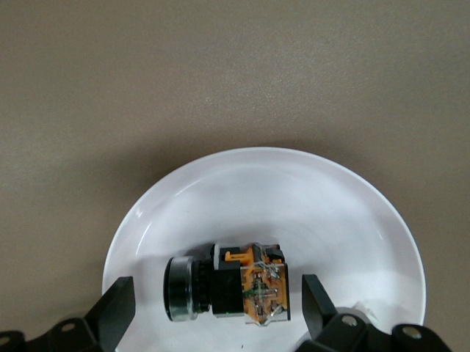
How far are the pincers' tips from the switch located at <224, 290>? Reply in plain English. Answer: The switch located at <224, 290> sits 1.5cm from the gripper's fingertips.
